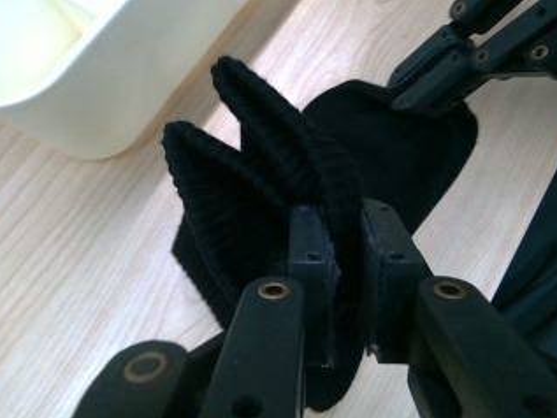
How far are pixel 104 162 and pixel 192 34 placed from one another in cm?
7.8

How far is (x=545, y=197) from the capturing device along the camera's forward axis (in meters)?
0.253

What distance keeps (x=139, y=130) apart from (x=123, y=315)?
91mm

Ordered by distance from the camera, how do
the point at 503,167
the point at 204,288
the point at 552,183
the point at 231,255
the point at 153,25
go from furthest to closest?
the point at 552,183 → the point at 503,167 → the point at 204,288 → the point at 153,25 → the point at 231,255

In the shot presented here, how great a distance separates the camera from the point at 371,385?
0.178m

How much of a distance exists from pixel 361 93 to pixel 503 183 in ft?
0.297

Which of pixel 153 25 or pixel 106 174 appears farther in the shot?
pixel 106 174

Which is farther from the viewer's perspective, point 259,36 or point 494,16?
point 259,36

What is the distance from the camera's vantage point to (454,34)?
167 mm

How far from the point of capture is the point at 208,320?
186 mm

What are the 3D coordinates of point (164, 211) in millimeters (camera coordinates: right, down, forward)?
(-57, 1, 196)

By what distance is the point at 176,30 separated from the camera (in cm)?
16.9

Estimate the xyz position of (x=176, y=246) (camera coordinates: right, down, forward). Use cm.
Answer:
(-4.9, 1.8, 18.8)

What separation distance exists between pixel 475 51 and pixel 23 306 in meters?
0.234

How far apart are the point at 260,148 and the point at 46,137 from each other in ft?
0.380

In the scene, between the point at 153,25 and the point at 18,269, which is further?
the point at 18,269

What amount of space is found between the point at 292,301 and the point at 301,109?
0.519 ft

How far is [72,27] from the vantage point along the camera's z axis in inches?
8.06

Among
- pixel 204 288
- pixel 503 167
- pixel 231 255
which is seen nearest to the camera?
pixel 231 255

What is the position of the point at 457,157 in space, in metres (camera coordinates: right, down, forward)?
(0.096, -0.028, 0.199)

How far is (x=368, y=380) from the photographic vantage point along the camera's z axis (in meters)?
0.179

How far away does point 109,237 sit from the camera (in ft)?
0.634

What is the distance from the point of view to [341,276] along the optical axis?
0.090m
